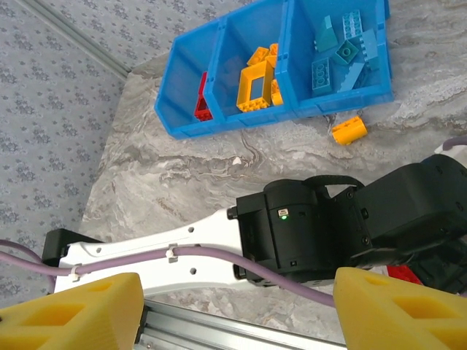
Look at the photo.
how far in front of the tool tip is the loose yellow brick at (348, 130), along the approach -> 362 millimeters more.
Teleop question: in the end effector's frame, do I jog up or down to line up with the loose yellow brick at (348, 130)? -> The gripper should go down.
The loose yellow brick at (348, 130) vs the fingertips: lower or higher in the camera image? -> The loose yellow brick at (348, 130) is higher in the camera image.
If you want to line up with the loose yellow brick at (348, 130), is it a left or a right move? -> My answer: right.
